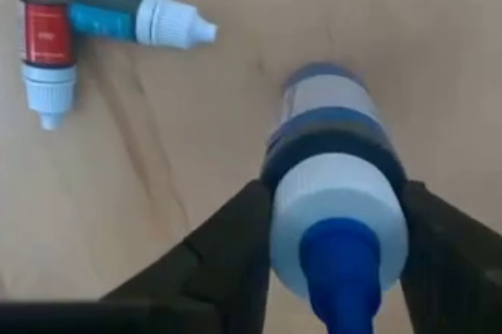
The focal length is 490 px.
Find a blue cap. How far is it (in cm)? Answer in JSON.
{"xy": [340, 243], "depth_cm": 8.5}
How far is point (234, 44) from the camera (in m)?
0.175
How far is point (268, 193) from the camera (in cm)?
9.9
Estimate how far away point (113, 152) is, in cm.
19.1
